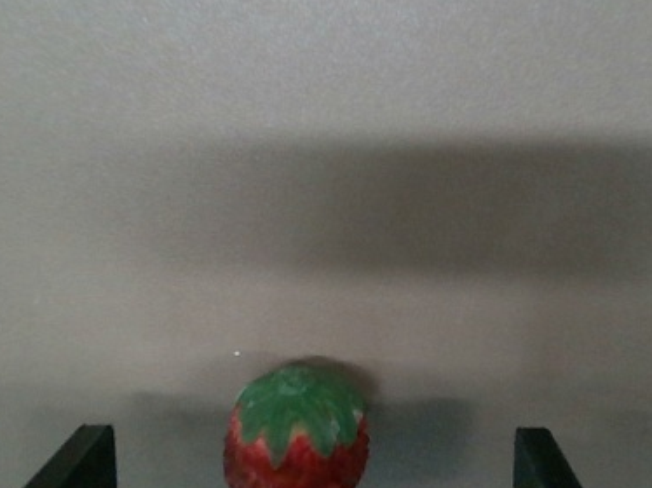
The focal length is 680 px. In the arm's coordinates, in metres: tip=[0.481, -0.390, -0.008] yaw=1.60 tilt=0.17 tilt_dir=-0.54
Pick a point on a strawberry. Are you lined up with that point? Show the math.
Strawberry: pixel (297, 438)
Going straight down, the gripper lands at: (316, 440)
Gap right in the picture ≈ -0.001 m
Gap up in the picture ≈ 0.015 m
Picture right, in the arm's axes = (cos(yaw), sin(yaw)) = (cos(1.60), sin(1.60)) = (-0.029, 1.000)
Picture up, in the arm's axes = (-sin(yaw), cos(yaw)) = (-1.000, -0.029)
Move = gap right × picture right + gap up × picture up = -0.001 × (-0.029, 1.000) + 0.015 × (-1.000, -0.029) = (-0.015, -0.001) m
New position = tip + move = (0.481, -0.390) + (-0.015, -0.001) = (0.466, -0.391) m
Distance to move = √((-0.015)² + (-0.001)²) = 0.015 m
Lined up (within 0.02 m)? 0.015 < 0.02, so yes
